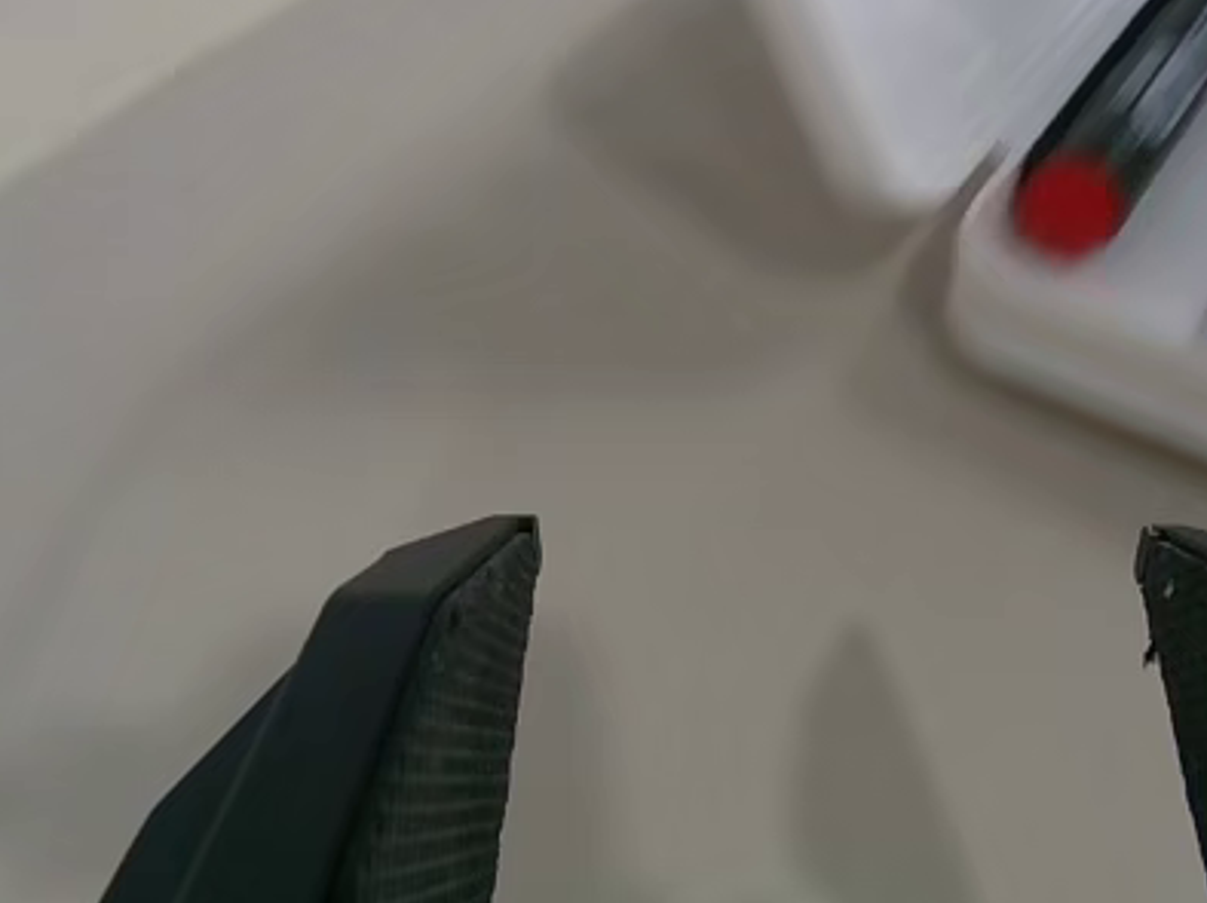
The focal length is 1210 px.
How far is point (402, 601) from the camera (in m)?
0.077
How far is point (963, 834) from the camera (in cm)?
13.5
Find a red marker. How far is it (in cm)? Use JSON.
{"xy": [1079, 191], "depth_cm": 18.2}
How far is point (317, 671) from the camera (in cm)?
7.1
